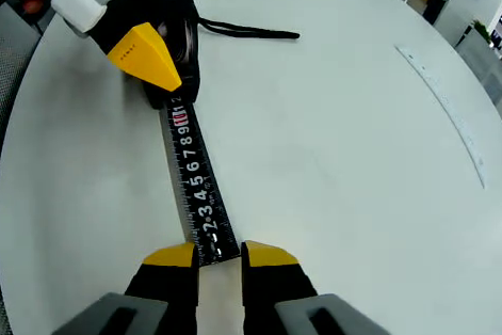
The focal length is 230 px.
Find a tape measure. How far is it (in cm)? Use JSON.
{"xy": [198, 195], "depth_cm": 12.7}
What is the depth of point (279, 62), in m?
0.216
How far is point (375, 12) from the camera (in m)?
0.373
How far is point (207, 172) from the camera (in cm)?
13.7
